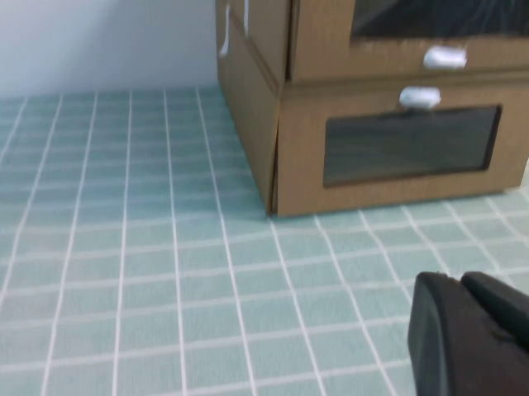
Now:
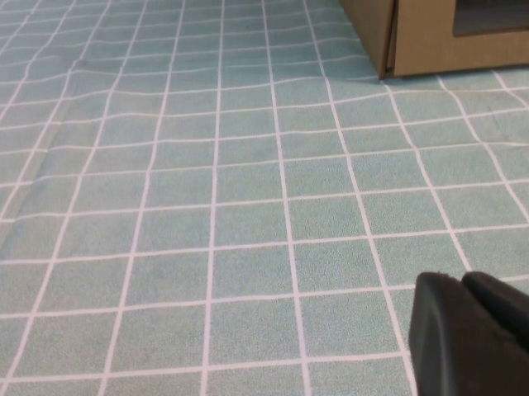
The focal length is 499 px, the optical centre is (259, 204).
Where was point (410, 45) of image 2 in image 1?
[289, 193]
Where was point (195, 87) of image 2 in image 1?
[102, 221]
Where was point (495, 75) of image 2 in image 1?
[360, 213]
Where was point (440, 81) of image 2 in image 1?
[316, 219]
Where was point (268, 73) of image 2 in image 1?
[170, 207]
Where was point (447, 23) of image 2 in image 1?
[318, 177]
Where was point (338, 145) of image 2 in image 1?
[230, 287]
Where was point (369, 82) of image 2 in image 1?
[258, 220]
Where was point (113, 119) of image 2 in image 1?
[21, 260]
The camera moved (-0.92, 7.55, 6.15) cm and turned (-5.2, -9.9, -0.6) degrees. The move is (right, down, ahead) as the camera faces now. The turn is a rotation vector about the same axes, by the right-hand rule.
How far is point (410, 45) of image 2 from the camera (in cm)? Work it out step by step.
Same point in image 1: (289, 193)
Lens distortion: small
Without the rotation = (289, 193) rotated by (5.2, 9.9, 0.6) degrees = (378, 147)
Parallax in y = 147 - 45 = 102 px
Pixels from centre = 147 - 204 = -57 px
Depth = (focal length * move down - pixels from centre * move ahead) / parallax = (499 * 7.55 - (-57) * 6.15) / 102 = (3767.45 - (-350.55)) / 102 = 4118 / 102 = 40.4 cm
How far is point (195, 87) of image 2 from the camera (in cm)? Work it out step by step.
Same point in image 1: (102, 221)
Lens distortion: small
Without the rotation = (102, 221) rotated by (5.2, 9.9, 0.6) degrees = (193, 175)
Parallax in y = 175 - 87 = 88 px
Pixels from centre = 175 - 204 = -29 px
Depth = (focal length * move down - pixels from centre * move ahead) / parallax = (499 * 7.55 - (-29) * 6.15) / 88 = (3767.45 - (-178.35)) / 88 = 3945.8 / 88 = 44.8 cm
